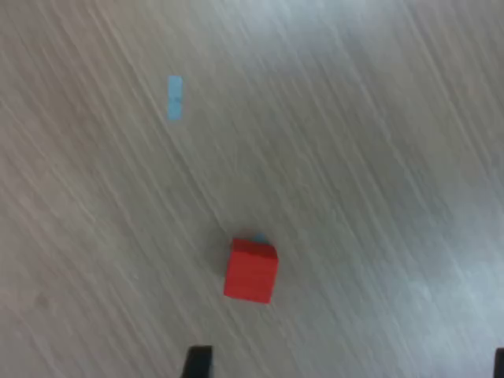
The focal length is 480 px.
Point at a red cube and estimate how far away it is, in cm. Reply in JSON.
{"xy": [253, 267], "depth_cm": 24.4}
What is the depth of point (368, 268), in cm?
27.1
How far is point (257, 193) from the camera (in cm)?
26.6
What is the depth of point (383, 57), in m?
0.256
